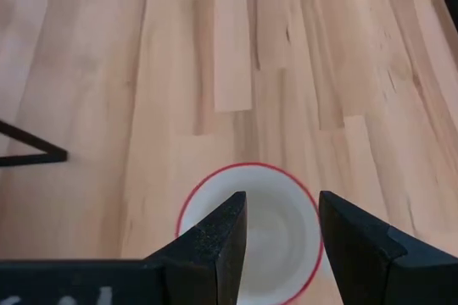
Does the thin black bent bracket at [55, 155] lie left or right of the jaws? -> left
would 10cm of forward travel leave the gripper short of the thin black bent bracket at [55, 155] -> Yes
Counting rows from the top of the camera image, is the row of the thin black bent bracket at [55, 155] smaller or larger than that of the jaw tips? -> Smaller
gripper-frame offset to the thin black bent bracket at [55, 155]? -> Left 23.4cm / down 4.9cm / forward 18.4cm
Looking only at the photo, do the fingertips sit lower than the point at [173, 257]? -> No
